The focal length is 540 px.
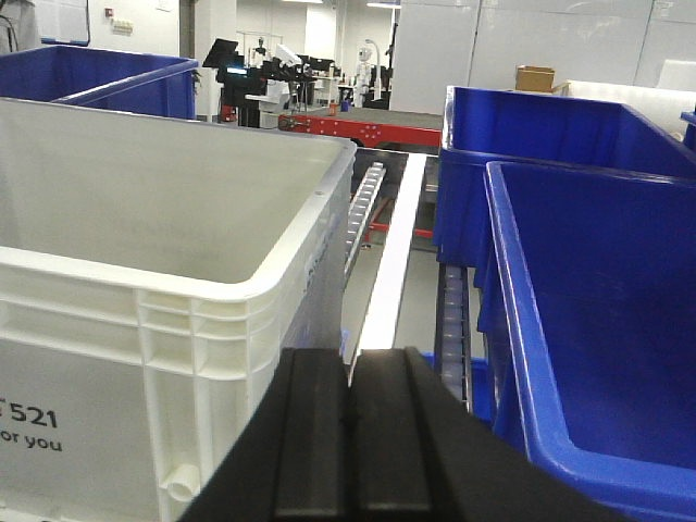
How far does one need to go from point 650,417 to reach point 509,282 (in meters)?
0.241

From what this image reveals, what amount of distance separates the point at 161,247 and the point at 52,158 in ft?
0.459

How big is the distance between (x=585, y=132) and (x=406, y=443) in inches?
42.66

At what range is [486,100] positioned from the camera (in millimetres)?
1053

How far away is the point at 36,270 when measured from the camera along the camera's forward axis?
0.261 m

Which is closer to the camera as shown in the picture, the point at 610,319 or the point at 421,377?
the point at 421,377

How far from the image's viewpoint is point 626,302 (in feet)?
2.273

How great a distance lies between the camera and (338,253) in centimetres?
47.4

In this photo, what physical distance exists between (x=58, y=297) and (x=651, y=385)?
21.81 inches

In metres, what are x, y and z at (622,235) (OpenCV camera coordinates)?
(0.336, -0.010, 0.662)

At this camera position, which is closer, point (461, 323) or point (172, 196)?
point (172, 196)

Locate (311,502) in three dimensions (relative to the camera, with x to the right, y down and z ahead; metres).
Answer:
(-0.005, 0.035, 0.072)

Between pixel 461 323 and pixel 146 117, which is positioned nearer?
pixel 146 117

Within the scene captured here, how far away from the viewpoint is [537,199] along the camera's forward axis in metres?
0.662

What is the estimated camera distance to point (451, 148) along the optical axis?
70.2 cm

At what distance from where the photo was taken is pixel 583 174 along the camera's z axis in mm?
641

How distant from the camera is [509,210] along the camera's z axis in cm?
52.7

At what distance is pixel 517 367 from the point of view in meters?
0.325

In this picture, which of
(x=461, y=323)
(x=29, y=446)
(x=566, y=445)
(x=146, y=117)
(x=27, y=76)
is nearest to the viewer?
(x=566, y=445)

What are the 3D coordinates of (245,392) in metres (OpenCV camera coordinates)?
(-0.054, 0.078, 0.280)

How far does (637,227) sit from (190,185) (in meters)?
0.524

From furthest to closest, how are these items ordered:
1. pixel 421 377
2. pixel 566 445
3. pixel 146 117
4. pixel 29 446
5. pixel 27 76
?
pixel 27 76 → pixel 146 117 → pixel 29 446 → pixel 566 445 → pixel 421 377

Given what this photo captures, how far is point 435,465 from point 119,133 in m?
0.530
